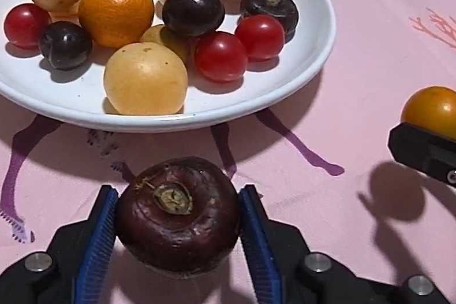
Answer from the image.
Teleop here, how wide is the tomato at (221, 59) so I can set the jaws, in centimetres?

Around 3.0 centimetres, I'd say.

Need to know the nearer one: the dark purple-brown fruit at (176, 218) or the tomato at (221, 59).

The dark purple-brown fruit.

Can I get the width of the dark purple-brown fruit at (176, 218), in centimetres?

About 4.0 centimetres, judging by the image.

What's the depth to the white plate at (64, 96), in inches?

Roughly 7.6 inches.

